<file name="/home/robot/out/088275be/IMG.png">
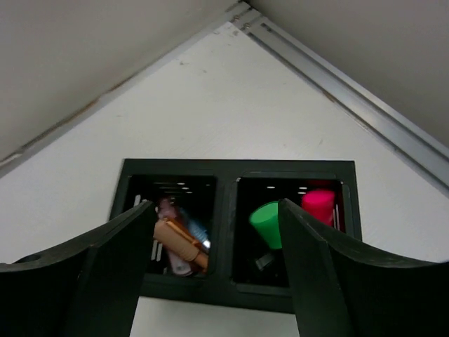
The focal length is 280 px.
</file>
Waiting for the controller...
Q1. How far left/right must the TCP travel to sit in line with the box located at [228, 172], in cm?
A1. Right by 0.7 centimeters

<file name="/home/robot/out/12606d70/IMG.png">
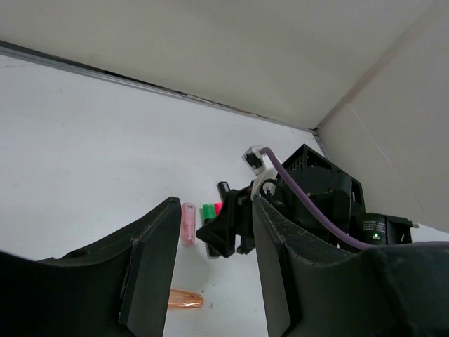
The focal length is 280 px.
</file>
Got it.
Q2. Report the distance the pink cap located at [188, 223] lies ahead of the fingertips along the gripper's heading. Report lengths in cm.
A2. 16.9 centimeters

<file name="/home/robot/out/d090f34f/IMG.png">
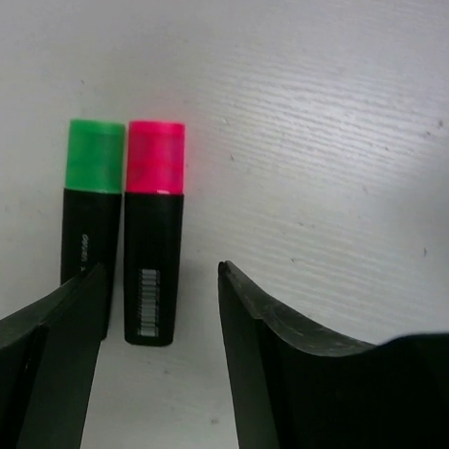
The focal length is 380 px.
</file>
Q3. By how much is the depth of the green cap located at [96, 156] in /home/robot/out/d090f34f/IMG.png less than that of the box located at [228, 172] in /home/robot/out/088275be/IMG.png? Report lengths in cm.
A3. 4.5 centimeters

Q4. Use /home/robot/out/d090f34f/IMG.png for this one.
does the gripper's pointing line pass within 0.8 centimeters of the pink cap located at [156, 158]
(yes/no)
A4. No

